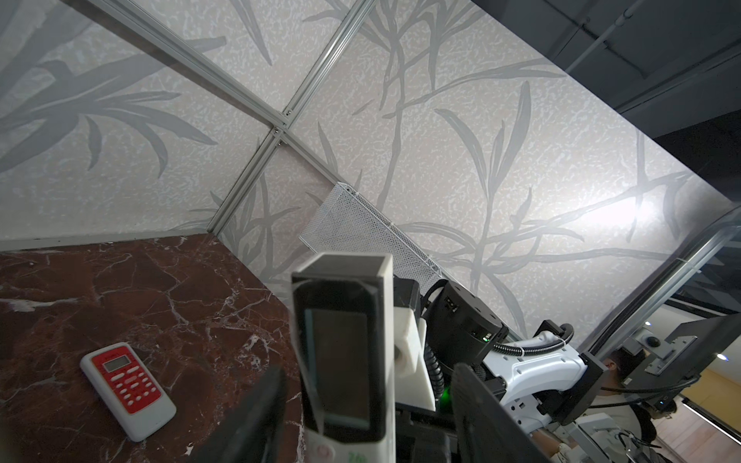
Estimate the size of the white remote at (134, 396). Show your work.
Real size: about 13.5 cm
Opposite edges: (101, 348), (157, 429)
Size in pixels = sqrt((157 - 101)^2 + (429 - 348)^2) = 98 px
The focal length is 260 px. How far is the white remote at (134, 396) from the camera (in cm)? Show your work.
Distance from the camera = focal length * real size / size in pixels = 260 * 13.5 / 98 = 35.8 cm
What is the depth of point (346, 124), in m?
0.768
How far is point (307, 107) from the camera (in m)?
0.783
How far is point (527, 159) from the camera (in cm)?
69.3
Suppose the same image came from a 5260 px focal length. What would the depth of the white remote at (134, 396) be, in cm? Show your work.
Distance from the camera = focal length * real size / size in pixels = 5260 * 13.5 / 98 = 724.6 cm
